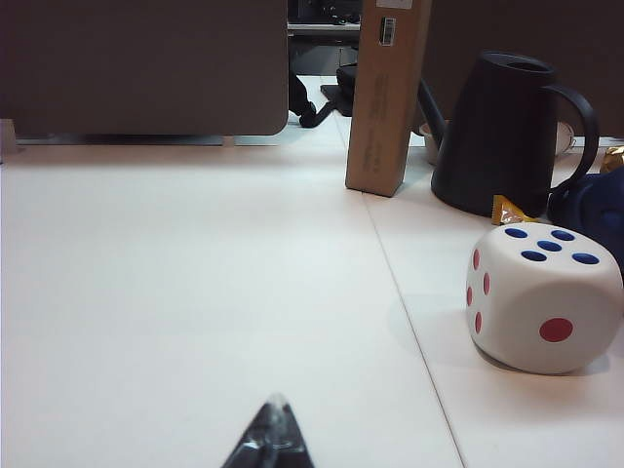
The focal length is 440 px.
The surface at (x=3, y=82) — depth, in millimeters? ~666mm
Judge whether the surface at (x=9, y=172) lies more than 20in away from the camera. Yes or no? yes
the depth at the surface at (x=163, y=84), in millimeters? ~681mm
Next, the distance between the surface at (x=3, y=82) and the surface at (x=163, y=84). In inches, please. ~9.3in
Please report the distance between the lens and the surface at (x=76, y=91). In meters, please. ~0.679m
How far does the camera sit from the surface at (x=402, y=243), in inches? ~18.6in
